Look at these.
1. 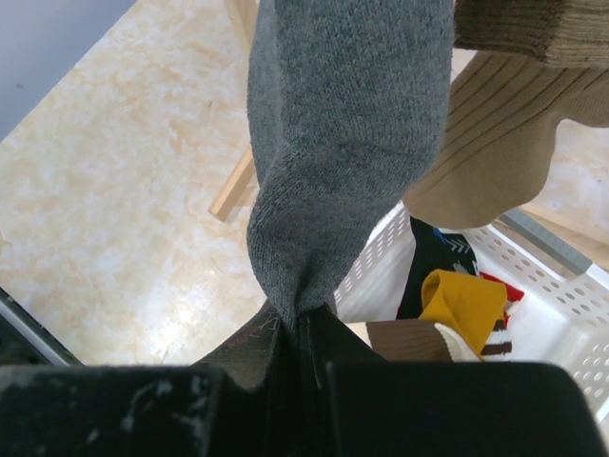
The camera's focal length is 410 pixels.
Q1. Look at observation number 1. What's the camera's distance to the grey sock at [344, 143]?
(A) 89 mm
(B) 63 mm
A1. (A)

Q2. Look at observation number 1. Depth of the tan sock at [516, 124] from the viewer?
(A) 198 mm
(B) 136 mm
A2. (B)

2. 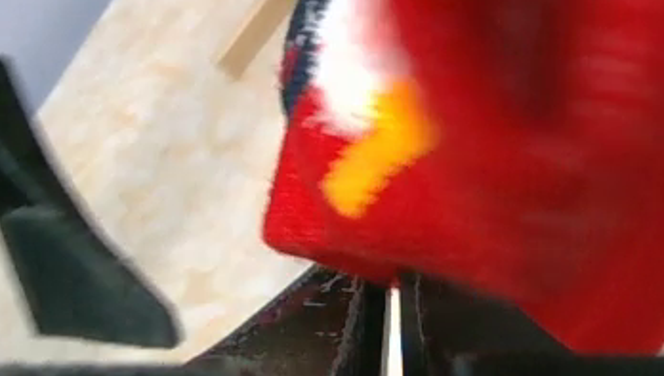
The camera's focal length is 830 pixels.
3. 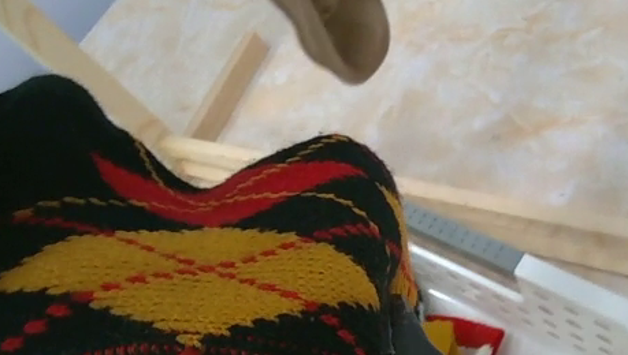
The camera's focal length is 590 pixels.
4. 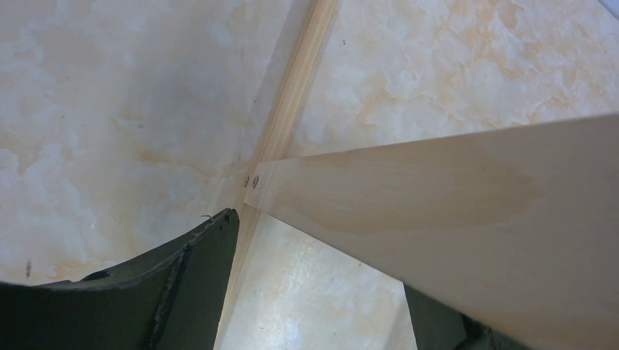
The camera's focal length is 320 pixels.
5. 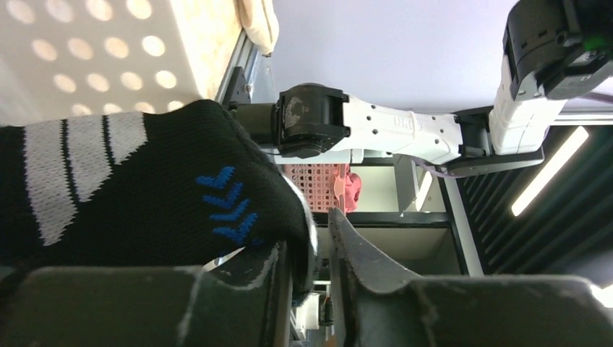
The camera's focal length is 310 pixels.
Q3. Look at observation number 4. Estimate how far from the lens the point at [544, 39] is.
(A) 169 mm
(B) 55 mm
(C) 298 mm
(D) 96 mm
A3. (C)

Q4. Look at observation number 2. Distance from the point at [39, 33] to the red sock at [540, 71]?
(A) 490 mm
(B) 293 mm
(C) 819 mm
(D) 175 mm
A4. (C)

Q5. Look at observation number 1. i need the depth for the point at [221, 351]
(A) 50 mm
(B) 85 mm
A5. (B)

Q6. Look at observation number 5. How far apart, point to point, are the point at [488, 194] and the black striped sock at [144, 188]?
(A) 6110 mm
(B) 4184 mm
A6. (B)

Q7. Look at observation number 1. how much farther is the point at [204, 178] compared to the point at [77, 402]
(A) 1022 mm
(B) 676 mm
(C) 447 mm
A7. (C)

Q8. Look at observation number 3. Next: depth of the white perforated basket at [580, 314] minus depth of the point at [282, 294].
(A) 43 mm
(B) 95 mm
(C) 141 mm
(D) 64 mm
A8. (C)

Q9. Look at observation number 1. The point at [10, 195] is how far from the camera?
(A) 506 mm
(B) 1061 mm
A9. (A)

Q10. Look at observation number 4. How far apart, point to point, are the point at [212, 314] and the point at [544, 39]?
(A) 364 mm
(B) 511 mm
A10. (A)

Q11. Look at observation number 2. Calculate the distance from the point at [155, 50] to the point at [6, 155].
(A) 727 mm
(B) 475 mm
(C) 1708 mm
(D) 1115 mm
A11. (B)

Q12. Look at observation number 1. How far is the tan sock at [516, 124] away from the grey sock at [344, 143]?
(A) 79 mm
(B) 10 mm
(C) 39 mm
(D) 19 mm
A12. (A)

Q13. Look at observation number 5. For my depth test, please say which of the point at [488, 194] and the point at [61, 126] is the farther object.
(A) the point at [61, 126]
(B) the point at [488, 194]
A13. (B)

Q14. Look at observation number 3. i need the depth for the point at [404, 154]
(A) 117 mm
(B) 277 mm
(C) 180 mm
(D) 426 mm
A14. (D)

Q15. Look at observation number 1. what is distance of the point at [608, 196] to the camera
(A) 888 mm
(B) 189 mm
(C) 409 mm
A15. (C)

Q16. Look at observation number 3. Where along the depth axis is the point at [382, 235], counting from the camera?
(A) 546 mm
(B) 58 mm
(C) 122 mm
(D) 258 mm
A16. (C)

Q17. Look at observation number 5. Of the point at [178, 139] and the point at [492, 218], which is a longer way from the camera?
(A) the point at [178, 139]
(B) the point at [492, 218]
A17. (B)

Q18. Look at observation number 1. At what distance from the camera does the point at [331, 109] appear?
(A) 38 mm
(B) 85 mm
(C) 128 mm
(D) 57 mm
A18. (B)

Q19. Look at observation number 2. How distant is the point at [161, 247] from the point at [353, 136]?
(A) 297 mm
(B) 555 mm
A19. (B)

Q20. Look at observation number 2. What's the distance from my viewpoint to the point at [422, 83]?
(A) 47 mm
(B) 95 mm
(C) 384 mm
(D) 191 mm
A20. (B)

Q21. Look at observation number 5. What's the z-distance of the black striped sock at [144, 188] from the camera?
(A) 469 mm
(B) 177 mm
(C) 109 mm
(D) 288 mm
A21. (C)

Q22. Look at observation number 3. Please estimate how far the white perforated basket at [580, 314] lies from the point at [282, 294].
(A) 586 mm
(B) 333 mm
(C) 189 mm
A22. (C)

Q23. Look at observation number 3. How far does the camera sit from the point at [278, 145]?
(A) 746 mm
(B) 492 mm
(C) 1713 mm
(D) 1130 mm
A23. (B)

